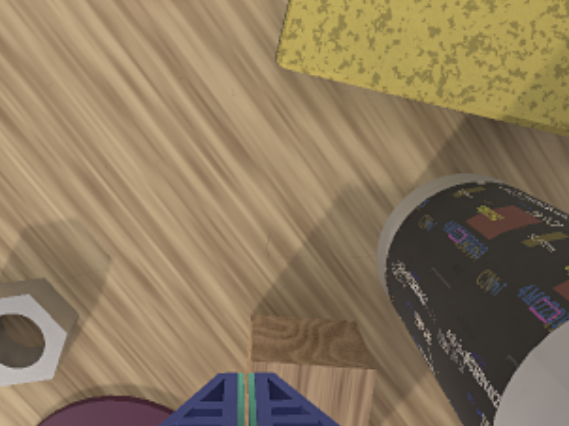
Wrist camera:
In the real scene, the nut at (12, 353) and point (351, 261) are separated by 5.0 inches, point to point.
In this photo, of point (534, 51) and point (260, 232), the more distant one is point (260, 232).
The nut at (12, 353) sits 8.7 inches from the camera.
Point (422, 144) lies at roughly 8.7 inches from the camera.
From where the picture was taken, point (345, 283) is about 9.1 inches away.
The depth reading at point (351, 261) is 9.0 inches.
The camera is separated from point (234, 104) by 8.4 inches.
